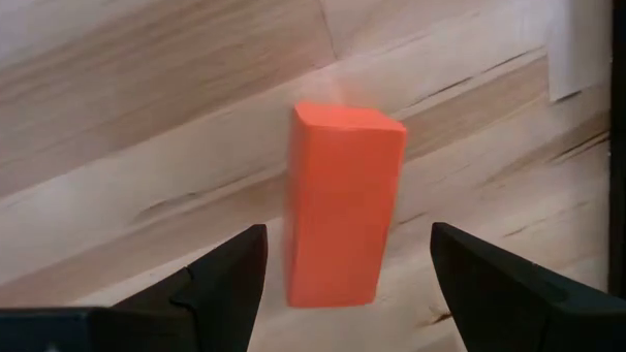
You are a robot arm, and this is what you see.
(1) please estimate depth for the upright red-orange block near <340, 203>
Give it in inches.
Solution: Looks like 3.9 inches.
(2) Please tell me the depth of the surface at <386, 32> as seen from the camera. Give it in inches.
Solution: Estimated at 4.3 inches.
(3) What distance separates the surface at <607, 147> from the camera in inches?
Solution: The surface at <607, 147> sits about 5.6 inches away.
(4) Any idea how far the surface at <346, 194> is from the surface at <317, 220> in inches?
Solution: Around 0.5 inches, point to point.
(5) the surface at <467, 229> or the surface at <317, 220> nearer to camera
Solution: The surface at <317, 220>, it seems.
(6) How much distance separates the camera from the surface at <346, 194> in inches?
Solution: 3.9 inches, roughly.
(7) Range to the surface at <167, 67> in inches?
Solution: Depth: 4.1 inches.
